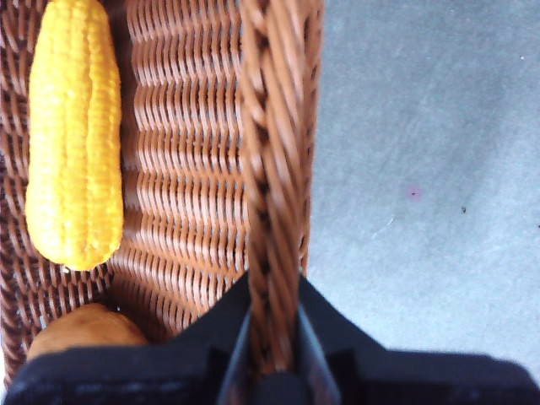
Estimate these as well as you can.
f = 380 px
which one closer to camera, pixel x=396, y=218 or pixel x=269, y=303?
pixel x=269, y=303

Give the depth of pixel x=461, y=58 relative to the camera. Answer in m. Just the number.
0.274

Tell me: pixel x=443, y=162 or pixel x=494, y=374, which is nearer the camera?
pixel x=494, y=374

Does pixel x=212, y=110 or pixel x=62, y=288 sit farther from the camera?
pixel x=62, y=288

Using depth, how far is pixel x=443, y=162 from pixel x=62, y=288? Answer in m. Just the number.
0.271

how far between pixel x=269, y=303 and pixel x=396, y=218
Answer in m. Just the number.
0.223

